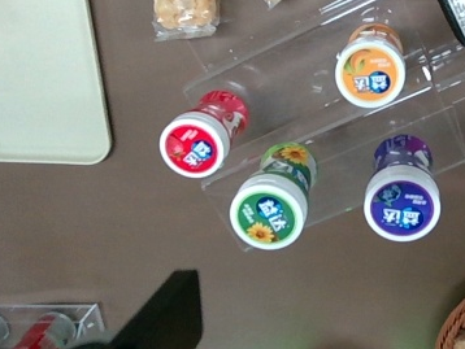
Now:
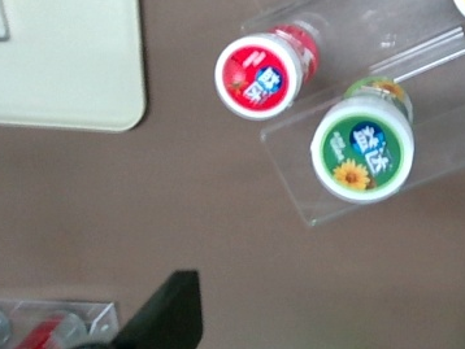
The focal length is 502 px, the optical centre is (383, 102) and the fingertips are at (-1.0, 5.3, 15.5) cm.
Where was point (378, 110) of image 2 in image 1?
[276, 187]
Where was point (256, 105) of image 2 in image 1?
[193, 168]
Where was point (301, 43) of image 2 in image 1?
[230, 110]
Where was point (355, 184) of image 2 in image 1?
[263, 239]
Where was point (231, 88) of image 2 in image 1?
[173, 156]
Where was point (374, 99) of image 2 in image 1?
[275, 177]
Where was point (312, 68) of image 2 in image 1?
[242, 124]
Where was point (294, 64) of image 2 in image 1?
[221, 137]
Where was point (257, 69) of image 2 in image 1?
[192, 142]
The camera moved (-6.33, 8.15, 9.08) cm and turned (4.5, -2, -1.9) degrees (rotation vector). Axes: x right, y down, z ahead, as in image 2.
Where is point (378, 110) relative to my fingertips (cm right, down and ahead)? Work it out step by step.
In image 1: (276, 187)
Lens distortion: small
Without the rotation = (276, 187) rotated by (-4.5, 2, 1.9) degrees = (289, 224)
Disparity in y = 224 - 110 = 114 px
Pixels from centre = 224 - 102 = 122 px
Depth = (focal length * move down - pixels from centre * move ahead) / disparity = (502 * 8.15 - 122 * 9.08) / 114 = (4091.3 - 1107.76) / 114 = 2983.54 / 114 = 26.2 cm
Right of the camera = (x - centre x) * depth / focal length = (378 - 383) * 26.2 / 502 = -0.3 cm
Down from the camera = (y - centre y) * depth / focal length = (110 - 102) * 26.2 / 502 = 0.4 cm
Offset = (right, down, depth) - fingertips = (-0.3, 0.4, 26.2) - (-1.0, 5.3, 15.5) = (0.7, -4.9, 10.7) cm
Between the fingers? no
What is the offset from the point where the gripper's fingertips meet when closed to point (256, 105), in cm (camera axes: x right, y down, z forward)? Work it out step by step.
In image 1: (193, 168)
Lens distortion: small
Without the rotation = (193, 168) rotated by (-4.5, 2, 1.9) degrees = (208, 201)
Disparity in y = 201 - 105 = 96 px
Pixels from centre = 201 - 102 = 99 px
Depth = (focal length * move down - pixels from centre * move ahead) / disparity = (502 * 8.15 - 99 * 9.08) / 96 = (4091.3 - 898.92) / 96 = 3192.38 / 96 = 33.3 cm
Right of the camera = (x - centre x) * depth / focal length = (256 - 383) * 33.3 / 502 = -8.4 cm
Down from the camera = (y - centre y) * depth / focal length = (105 - 102) * 33.3 / 502 = 0.2 cm
Offset = (right, down, depth) - fingertips = (-8.4, 0.2, 33.3) - (-1.0, 5.3, 15.5) = (-7.4, -5.1, 17.8) cm
Between the fingers? no
